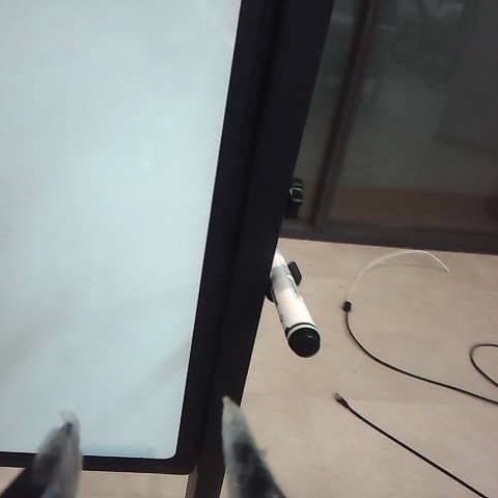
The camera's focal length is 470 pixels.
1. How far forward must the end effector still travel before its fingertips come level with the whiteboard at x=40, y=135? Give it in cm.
Roughly 15.8 centimetres.
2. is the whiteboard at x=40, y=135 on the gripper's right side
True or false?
false
